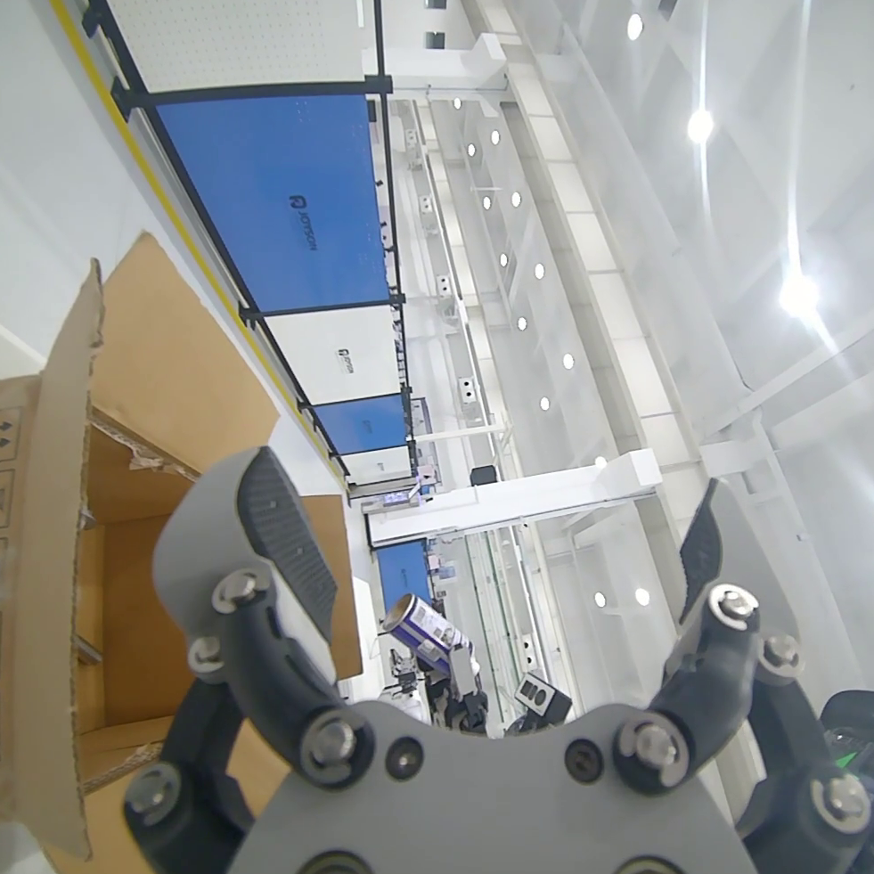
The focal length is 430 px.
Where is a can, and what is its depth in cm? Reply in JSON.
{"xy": [412, 621], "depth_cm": 42.9}
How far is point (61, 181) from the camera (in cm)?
126.9
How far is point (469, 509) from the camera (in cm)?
607.0
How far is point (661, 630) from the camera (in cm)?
588.1
